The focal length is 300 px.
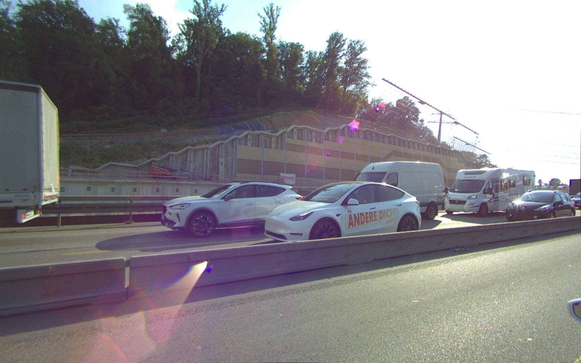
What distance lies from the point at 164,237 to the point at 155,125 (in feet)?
209

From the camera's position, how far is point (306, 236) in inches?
261

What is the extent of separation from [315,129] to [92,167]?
131ft

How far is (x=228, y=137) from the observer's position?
1985 inches

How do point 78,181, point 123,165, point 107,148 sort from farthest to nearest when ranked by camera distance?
1. point 107,148
2. point 123,165
3. point 78,181

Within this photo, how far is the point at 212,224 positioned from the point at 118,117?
221ft

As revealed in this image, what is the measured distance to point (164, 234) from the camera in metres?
8.22

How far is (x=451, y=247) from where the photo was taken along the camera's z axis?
24.3ft

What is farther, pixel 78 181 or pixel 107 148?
pixel 107 148

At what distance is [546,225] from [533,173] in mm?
11259

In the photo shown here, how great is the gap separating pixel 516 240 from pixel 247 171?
45.5m

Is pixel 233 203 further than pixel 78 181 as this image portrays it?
No

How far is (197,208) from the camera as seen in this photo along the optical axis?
26.6 feet

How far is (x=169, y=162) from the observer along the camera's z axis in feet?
150

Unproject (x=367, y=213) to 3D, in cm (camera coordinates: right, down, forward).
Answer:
(187, 71, 744)

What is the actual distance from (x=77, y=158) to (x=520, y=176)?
52.1m

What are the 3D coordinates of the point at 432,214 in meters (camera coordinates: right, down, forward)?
(6.97, 1.45, 14.84)

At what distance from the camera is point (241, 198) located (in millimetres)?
8740

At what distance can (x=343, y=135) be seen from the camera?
67735 mm

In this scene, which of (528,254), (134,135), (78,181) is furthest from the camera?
(134,135)

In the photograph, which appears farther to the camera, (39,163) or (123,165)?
(123,165)

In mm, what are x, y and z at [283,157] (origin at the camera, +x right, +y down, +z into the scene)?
(-1784, -4741, 56499)

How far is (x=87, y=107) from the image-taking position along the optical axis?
65.8 m
